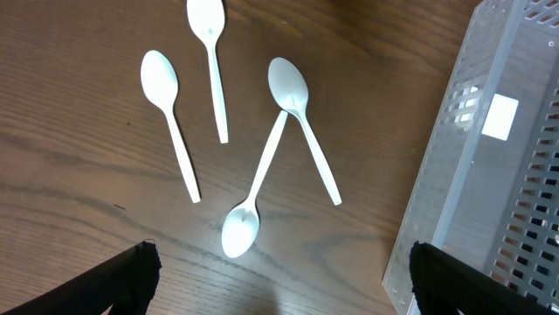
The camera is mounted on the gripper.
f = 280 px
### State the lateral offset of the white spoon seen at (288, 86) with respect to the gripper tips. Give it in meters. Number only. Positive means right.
0.008

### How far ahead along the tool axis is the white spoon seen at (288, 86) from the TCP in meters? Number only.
0.230

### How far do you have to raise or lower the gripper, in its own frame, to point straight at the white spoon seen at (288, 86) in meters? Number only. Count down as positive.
-0.008

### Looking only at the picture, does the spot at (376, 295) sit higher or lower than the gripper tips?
lower

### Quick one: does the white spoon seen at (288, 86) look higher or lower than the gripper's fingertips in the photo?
higher

